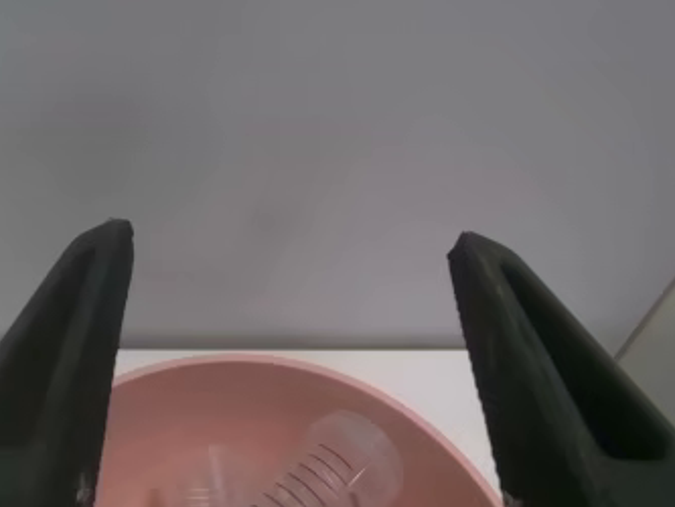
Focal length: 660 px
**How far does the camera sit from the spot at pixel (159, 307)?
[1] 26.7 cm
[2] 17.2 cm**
[1]

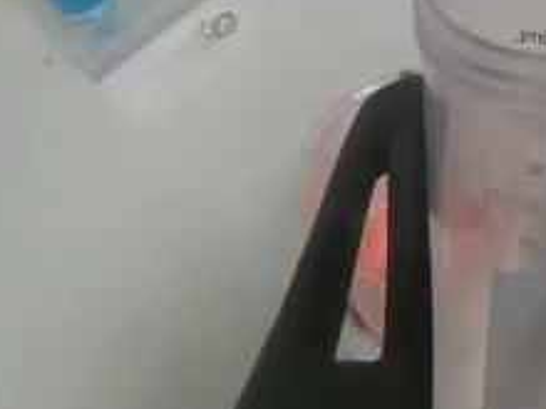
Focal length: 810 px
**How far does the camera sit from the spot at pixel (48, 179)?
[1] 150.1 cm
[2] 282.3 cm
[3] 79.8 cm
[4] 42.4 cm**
[4]

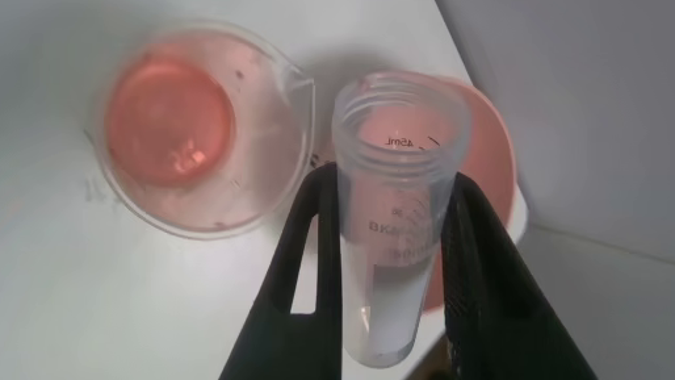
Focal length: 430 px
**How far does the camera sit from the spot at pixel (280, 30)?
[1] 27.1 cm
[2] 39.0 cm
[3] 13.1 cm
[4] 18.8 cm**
[1]

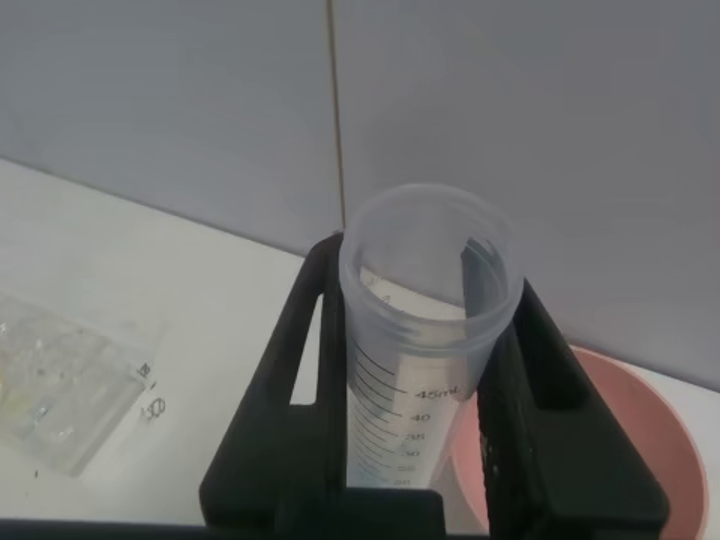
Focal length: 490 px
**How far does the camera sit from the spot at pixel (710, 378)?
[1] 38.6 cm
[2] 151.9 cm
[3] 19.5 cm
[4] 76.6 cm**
[1]

